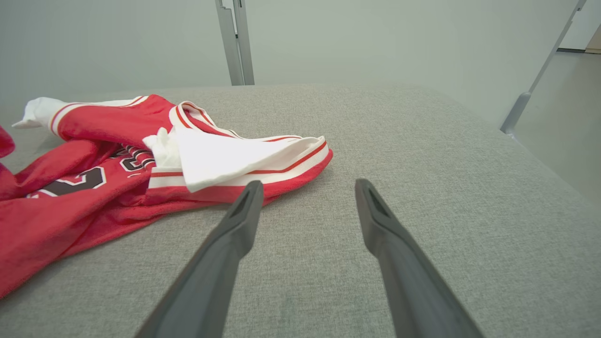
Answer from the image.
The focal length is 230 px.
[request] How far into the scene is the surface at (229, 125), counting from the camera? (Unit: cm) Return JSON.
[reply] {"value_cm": 30.4}
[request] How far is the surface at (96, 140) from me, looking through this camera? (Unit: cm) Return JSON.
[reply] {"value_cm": 22.1}
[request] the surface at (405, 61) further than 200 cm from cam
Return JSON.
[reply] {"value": false}
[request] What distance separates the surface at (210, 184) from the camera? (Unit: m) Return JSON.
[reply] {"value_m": 0.180}
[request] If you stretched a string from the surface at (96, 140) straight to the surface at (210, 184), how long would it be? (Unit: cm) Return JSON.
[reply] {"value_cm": 14.1}
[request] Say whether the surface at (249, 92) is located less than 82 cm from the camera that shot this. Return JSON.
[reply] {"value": true}
